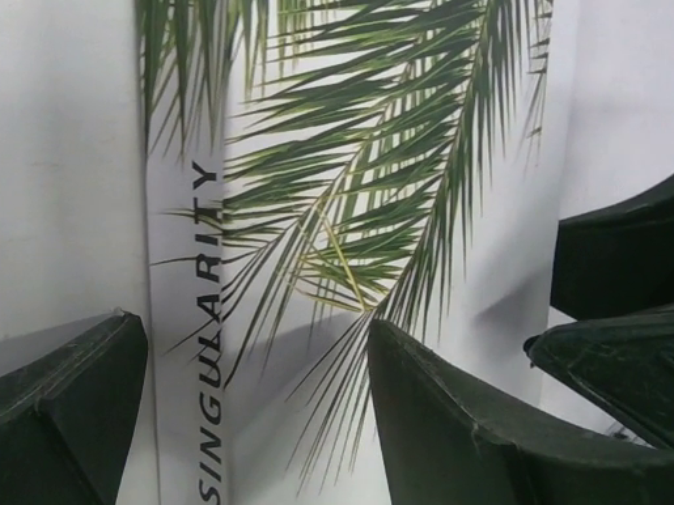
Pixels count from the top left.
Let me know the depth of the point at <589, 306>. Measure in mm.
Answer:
approximately 280 millimetres
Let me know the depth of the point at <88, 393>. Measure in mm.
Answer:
approximately 102 millimetres
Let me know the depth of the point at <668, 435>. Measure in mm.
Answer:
approximately 189 millimetres
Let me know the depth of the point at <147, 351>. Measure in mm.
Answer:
approximately 153 millimetres
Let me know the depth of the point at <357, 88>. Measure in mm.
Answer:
approximately 145 millimetres
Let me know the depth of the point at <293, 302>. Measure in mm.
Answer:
approximately 142 millimetres
